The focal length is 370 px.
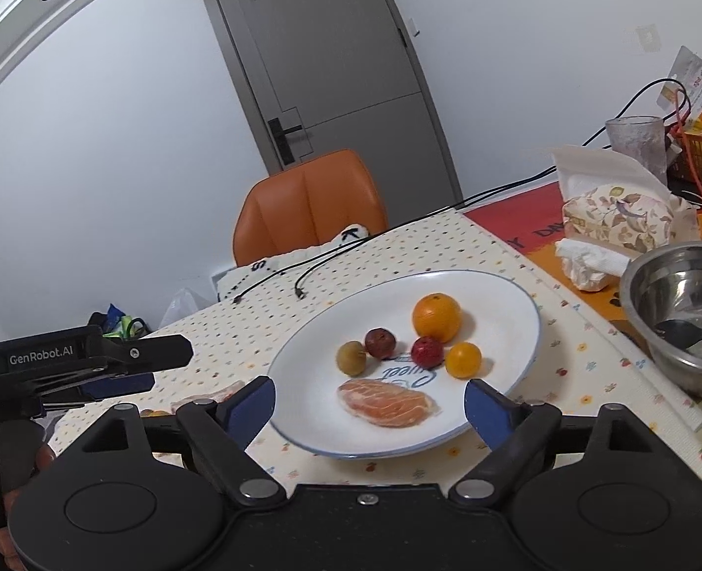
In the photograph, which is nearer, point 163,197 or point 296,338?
point 296,338

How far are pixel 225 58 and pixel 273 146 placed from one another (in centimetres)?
52.9

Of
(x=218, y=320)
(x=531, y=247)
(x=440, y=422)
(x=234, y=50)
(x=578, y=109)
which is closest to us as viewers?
(x=440, y=422)

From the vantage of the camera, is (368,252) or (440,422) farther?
(368,252)

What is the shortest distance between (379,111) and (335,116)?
0.215m

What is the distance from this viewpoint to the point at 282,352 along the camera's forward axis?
0.303 meters

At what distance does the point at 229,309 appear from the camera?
1.904ft

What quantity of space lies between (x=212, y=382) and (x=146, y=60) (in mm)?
1848

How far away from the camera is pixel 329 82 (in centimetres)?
157.5

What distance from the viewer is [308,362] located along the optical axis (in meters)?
0.304

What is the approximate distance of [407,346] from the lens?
11.86 inches

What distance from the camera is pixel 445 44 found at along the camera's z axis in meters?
1.228

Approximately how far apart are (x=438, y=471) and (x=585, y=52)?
2.944 ft

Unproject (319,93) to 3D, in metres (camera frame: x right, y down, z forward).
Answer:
(-0.157, -0.917, 1.588)

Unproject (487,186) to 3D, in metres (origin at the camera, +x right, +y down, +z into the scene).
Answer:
(0.586, -0.431, 1.483)

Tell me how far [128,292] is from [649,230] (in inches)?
85.70

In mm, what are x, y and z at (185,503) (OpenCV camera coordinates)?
(-28, 35, 48)

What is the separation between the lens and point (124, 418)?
0.075m

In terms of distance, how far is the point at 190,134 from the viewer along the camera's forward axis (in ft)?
5.201

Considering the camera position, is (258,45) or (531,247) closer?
(531,247)

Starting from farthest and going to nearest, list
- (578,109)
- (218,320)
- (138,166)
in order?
(138,166), (578,109), (218,320)

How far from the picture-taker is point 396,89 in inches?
63.73

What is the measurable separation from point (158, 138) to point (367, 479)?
6.176 ft
